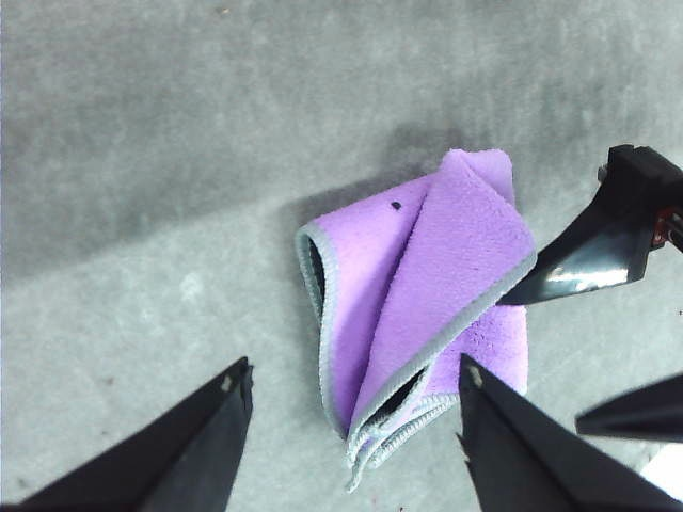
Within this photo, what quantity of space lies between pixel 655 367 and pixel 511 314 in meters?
0.234

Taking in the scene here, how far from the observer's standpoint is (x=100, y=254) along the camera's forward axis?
0.173 m

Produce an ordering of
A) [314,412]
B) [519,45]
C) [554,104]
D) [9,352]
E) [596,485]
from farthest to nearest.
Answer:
[554,104] > [519,45] > [314,412] > [9,352] > [596,485]

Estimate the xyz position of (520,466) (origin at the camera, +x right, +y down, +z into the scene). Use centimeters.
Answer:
(2.9, 3.7, 8.6)

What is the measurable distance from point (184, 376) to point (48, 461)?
5.3 cm

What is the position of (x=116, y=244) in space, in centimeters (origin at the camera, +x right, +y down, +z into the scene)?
(-8.6, -0.4, 17.5)

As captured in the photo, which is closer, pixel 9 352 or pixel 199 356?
pixel 9 352

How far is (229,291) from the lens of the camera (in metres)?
0.199

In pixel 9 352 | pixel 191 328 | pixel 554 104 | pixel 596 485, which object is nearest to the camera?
pixel 596 485

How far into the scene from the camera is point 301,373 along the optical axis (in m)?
0.222

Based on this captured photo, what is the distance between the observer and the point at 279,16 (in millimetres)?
194

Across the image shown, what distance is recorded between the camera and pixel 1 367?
0.531 ft

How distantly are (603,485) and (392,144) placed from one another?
18.0 centimetres

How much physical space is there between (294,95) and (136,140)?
0.065 meters

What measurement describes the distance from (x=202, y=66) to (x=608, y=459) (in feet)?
0.576

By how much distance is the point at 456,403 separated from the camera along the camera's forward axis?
28.0 centimetres

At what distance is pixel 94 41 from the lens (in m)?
0.163

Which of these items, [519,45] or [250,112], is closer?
[250,112]

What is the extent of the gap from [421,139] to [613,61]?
6.42 inches

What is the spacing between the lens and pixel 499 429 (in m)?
0.094

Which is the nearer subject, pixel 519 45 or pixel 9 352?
pixel 9 352

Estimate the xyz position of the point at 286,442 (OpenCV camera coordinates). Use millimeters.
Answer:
(-32, 86, 223)

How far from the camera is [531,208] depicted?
0.288m
